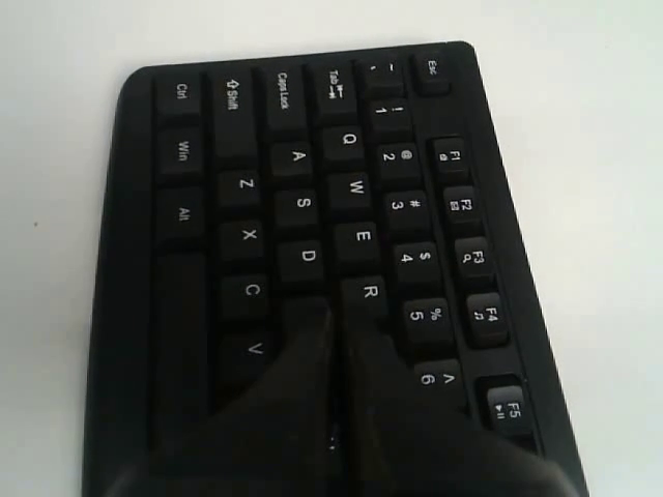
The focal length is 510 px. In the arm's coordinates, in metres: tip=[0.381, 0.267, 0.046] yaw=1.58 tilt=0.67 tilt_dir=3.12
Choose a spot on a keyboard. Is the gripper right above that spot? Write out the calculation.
Keyboard: at (284, 188)
Going straight down, the gripper lands at: (330, 375)
Gap right in the image ≈ -0.016 m
Gap up in the image ≈ 0.061 m
Image right, in the arm's axes = (cos(yaw), sin(yaw)) = (cos(1.58), sin(1.58)) = (-0.009, 1.000)
Image up, in the arm's axes = (-sin(yaw), cos(yaw)) = (-1.000, -0.009)
Move = gap right × image right + gap up × image up = -0.016 × (-0.009, 1.000) + 0.061 × (-1.000, -0.009) = (-0.061, -0.017) m
Goal = tip + move = (0.381, 0.267) + (-0.061, -0.017) = (0.320, 0.250) m
Distance to move = √((-0.061)² + (-0.017)²) = 0.063 m
Lined up (within 0.02 m)? 0.063 ≥ 0.02, so no
